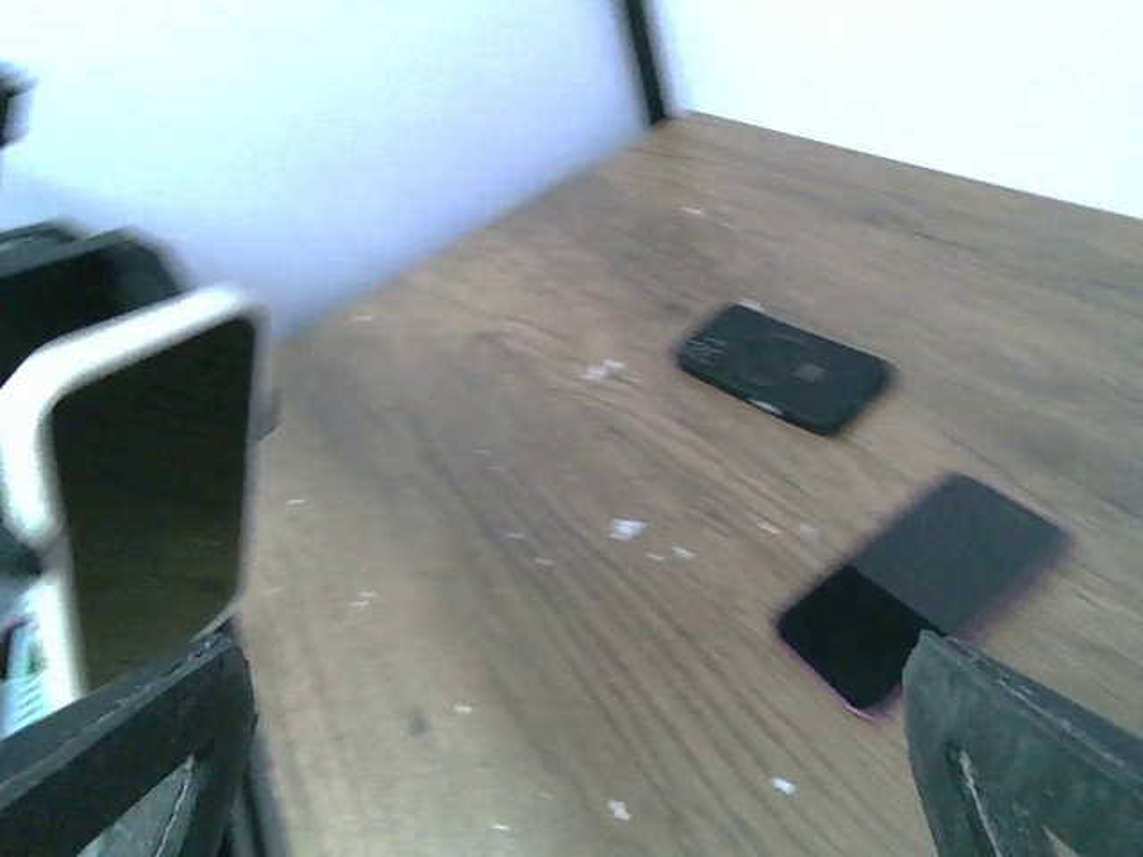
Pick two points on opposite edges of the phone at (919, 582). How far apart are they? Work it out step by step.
Actual size ≈ 6.5 cm
Endpoints: (878, 535), (962, 632)
Size in pixels = √((962 − 878)² + (632 − 535)²) = 128 px
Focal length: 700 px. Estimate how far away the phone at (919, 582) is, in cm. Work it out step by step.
Depth = focal length × actual size ÷ size in pixels = 700 × 6.5 ÷ 128 = 35.5 cm
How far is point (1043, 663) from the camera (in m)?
0.321
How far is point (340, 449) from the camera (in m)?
0.606
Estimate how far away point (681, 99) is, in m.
0.909
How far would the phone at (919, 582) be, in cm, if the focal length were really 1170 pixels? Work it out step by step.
Depth = focal length × actual size ÷ size in pixels = 1170 × 6.5 ÷ 128 = 59.4 cm
